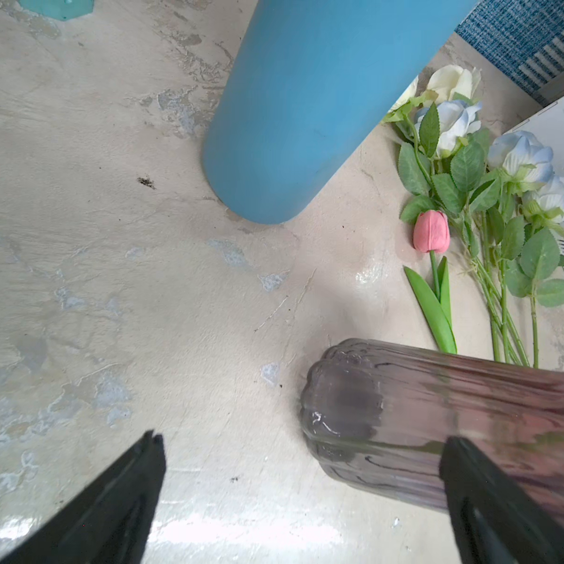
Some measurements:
The approach depth from the fingertips to the blue vase seen at column 329, row 61 is about 10 cm.
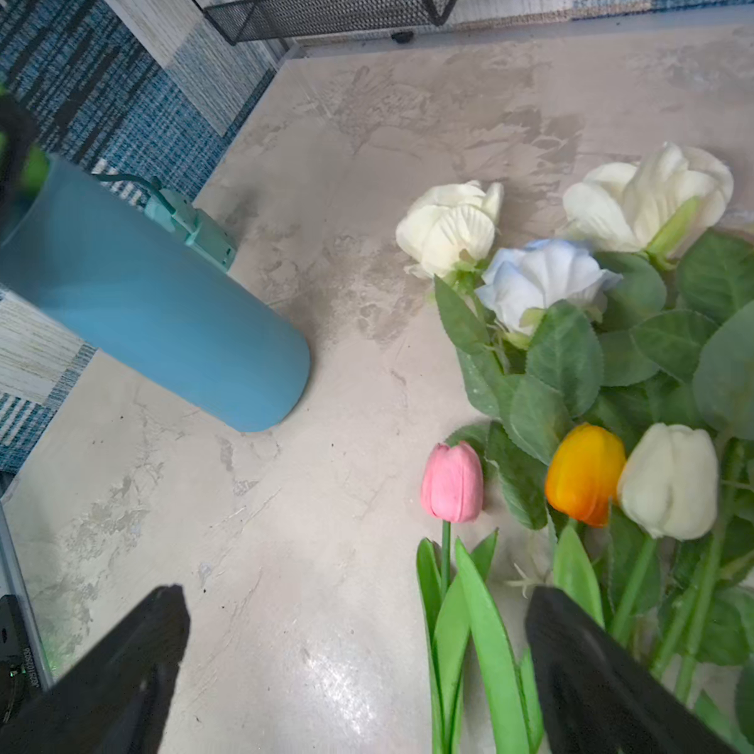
The approach depth from the fingertips to the blue vase seen at column 83, row 257 is about 16 cm.
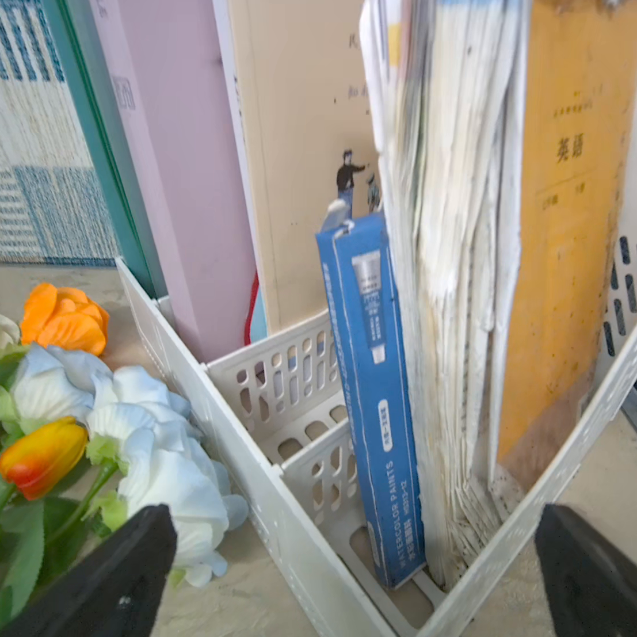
The approach depth from the fingertips to the white plastic file rack seen at column 278, row 431 is about 16 cm.
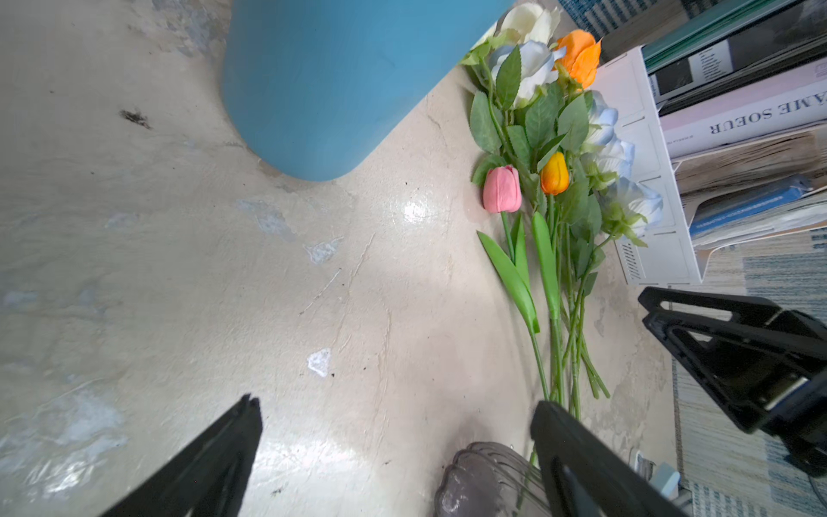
The approach depth from the fingertips to the pink tulip seen at column 501, row 191 is about 21 cm.
